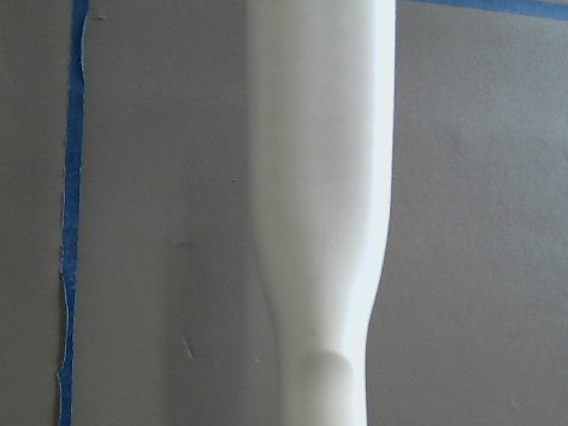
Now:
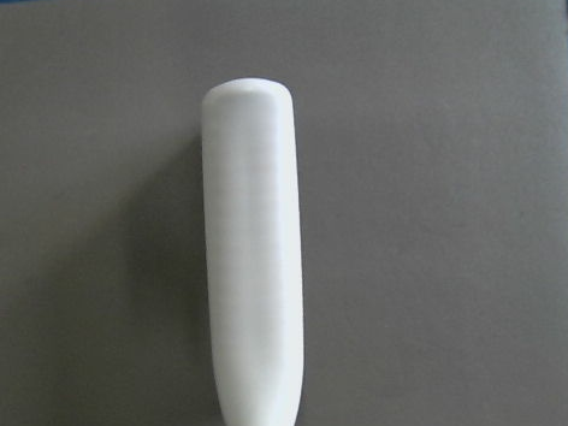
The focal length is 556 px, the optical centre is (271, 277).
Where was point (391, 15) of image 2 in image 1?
[557, 58]
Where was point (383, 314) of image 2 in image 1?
[517, 280]
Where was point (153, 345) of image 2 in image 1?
hidden
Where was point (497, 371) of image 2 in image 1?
out of view
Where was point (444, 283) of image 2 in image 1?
[560, 262]
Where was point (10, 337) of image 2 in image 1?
[236, 270]
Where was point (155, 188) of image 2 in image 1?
hidden
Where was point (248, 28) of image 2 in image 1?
[455, 47]
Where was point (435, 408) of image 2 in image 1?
[540, 349]
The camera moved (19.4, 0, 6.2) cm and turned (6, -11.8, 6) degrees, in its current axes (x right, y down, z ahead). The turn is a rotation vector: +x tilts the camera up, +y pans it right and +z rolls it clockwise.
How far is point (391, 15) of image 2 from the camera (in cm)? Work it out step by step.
Same point in image 1: (557, 58)
Lens distortion: small
With the camera's turn undone = (557, 58) rotated by (-6, 11.8, -6) degrees = (680, 61)
Parallax in x = 680 - 391 = 289 px
Pixels from centre = 680 - 271 = 409 px
Depth = (focal length * move right - pixels from centre * move ahead) / parallax = (556 * 19.4 - 409 * 6.2) / 289 = (10786.4 - 2535.8) / 289 = 8250.6 / 289 = 28.5 cm
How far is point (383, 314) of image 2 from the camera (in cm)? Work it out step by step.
Same point in image 1: (517, 280)
Lens distortion: small
With the camera's turn undone = (517, 280) rotated by (-6, 11.8, -6) degrees = (673, 307)
Parallax in x = 673 - 383 = 290 px
Pixels from centre = 673 - 271 = 402 px
Depth = (focal length * move right - pixels from centre * move ahead) / parallax = (556 * 19.4 - 402 * 6.2) / 290 = (10786.4 - 2492.4) / 290 = 8294 / 290 = 28.6 cm
